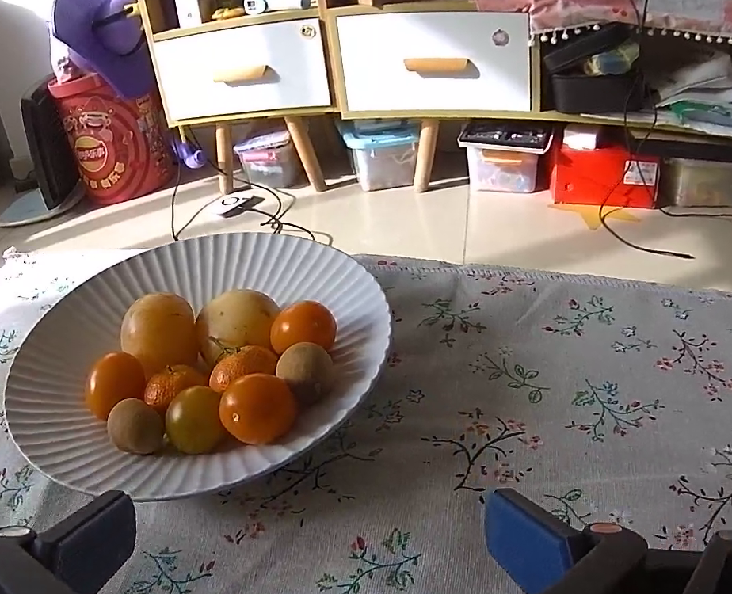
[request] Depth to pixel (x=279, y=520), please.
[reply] 23.2 centimeters
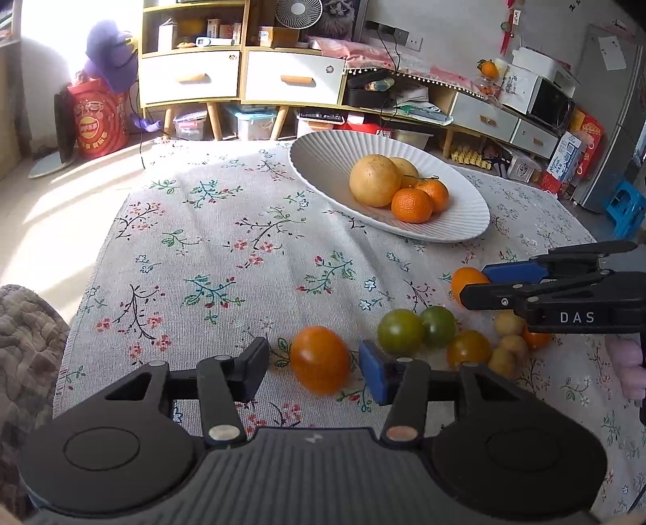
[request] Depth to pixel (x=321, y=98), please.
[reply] 100.4 centimeters
